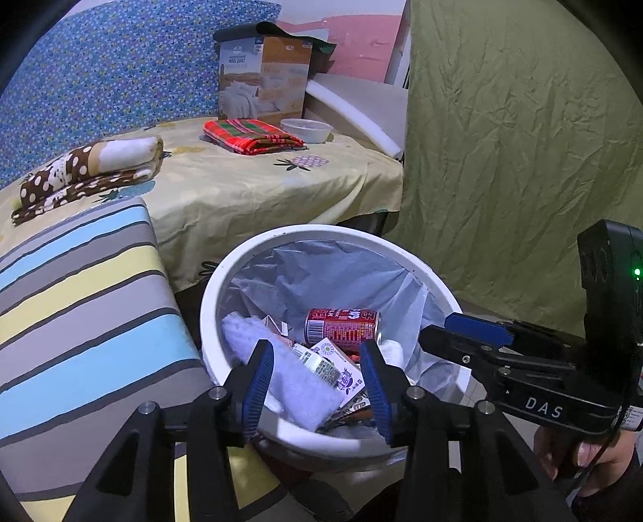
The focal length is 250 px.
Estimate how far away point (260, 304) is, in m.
0.267
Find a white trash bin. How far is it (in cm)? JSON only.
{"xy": [306, 446], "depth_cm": 11.8}
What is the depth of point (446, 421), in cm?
6.0
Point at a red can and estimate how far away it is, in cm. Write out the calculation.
Pixel: (347, 329)
Opposite edges: (304, 330), (379, 331)
Size in pixels = √((379 - 304)² + (331 - 330)²) = 75 px
Real size ≈ 8.7 cm
Depth = focal length × real size / size in pixels = 250 × 8.7 / 75 = 29.0 cm
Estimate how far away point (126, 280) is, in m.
0.178
